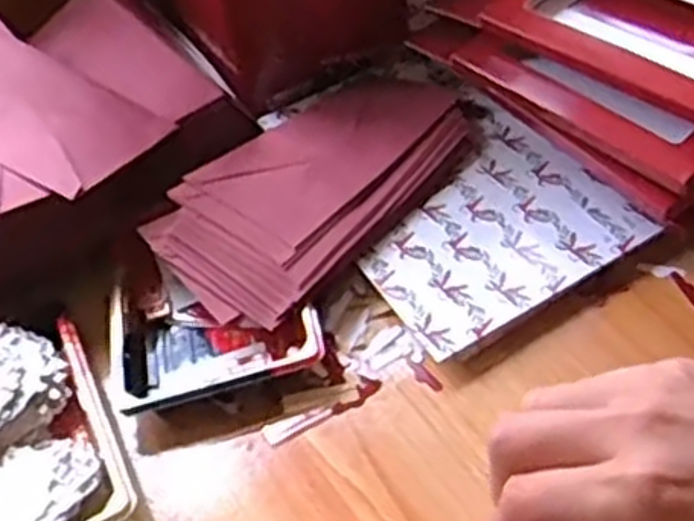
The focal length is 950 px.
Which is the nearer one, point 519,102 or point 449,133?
point 519,102

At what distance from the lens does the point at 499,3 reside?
588 millimetres

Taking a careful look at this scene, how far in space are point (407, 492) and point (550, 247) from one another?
0.171m

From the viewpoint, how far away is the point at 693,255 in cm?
54.7

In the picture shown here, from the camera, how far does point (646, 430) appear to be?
11.07 inches

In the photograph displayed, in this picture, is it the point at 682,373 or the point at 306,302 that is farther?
the point at 306,302

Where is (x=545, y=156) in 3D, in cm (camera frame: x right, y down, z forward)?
(13.0, -6.8, 61.1)

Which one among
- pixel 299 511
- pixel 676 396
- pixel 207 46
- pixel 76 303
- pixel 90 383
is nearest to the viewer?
pixel 676 396

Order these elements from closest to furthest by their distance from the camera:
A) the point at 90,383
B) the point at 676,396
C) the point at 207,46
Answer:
the point at 676,396, the point at 90,383, the point at 207,46

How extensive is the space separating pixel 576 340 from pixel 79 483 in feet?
0.881

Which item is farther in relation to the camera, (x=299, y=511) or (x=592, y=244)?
(x=592, y=244)

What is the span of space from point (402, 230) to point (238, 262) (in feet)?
0.335

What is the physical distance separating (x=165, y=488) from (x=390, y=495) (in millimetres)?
117

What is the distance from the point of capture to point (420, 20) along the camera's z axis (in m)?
0.681

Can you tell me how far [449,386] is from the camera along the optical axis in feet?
1.717

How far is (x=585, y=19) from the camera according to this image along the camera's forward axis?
589 millimetres

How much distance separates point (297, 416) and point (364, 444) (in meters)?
0.042

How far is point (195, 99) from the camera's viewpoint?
626 mm

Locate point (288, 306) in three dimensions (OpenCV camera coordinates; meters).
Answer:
(-0.032, 0.026, 0.548)

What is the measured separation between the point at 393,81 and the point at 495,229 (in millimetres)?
170

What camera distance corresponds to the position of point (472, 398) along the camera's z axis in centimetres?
51.5

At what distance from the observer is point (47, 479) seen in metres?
0.507

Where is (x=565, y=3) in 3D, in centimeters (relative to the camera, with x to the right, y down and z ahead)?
(14.3, -16.9, 60.6)
